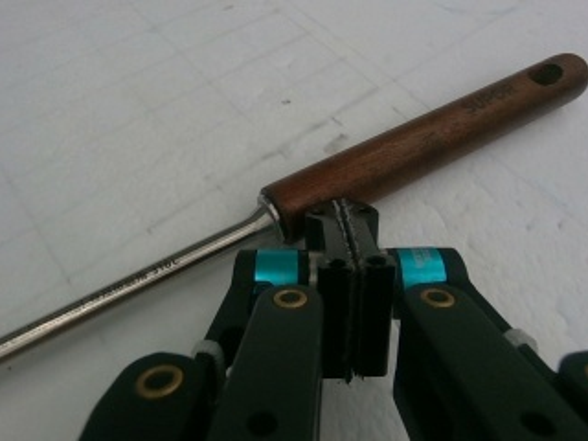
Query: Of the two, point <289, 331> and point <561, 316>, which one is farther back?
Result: point <561, 316>
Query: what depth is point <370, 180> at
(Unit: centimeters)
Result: 10.2 cm
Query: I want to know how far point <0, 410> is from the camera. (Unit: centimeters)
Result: 8.9 cm
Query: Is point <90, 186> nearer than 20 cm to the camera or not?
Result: yes
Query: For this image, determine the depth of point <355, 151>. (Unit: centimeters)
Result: 10.2 cm
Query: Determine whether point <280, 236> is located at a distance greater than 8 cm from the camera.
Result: yes
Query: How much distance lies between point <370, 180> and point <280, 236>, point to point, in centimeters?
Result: 2.7 cm
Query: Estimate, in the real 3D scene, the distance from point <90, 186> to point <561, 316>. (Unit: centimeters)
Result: 13.7 cm
